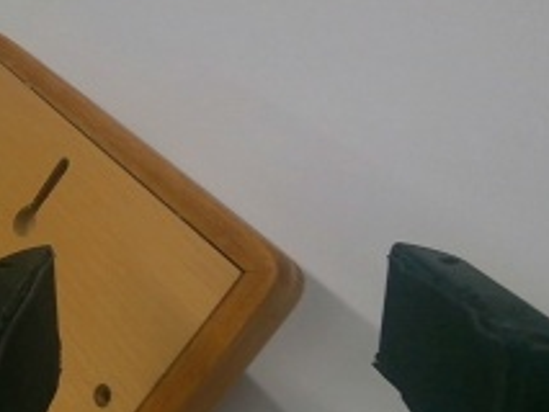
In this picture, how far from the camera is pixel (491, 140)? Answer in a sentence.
The depth of pixel (491, 140) is 9.5 inches.
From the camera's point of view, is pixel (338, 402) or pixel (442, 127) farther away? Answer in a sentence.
For pixel (442, 127) versus pixel (338, 402), the deeper object is pixel (442, 127).
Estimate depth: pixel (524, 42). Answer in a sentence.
As far as I can tell, pixel (524, 42) is 10.7 inches from the camera.
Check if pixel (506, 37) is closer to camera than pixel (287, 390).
No.
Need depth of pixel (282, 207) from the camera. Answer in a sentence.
From where the picture was taken, pixel (282, 207) is about 9.1 inches away.
